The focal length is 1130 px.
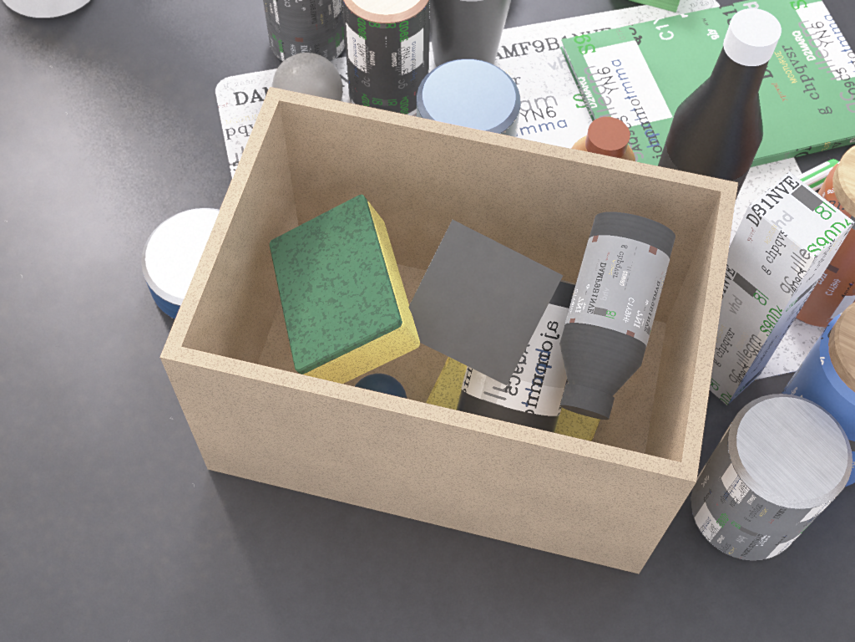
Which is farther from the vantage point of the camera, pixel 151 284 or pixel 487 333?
pixel 151 284

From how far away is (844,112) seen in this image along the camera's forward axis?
3.030 feet

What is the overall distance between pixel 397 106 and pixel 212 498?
345 millimetres

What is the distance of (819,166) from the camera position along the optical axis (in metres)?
0.89

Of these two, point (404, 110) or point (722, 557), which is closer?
point (722, 557)

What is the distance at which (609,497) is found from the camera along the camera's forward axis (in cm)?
64.5

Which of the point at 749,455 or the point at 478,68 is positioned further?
the point at 478,68

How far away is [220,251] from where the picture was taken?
664 millimetres

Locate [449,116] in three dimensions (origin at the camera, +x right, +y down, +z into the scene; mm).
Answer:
(15, -143, 789)

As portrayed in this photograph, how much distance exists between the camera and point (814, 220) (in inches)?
25.35

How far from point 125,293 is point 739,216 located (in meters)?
0.48

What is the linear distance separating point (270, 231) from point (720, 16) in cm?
46.1

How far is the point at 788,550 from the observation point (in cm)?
75.6

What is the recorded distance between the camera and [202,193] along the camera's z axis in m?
0.89

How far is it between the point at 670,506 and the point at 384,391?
0.22 m

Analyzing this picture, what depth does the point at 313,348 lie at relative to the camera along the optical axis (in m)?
0.67

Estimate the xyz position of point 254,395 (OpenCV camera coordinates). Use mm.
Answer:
(-99, 43, 643)
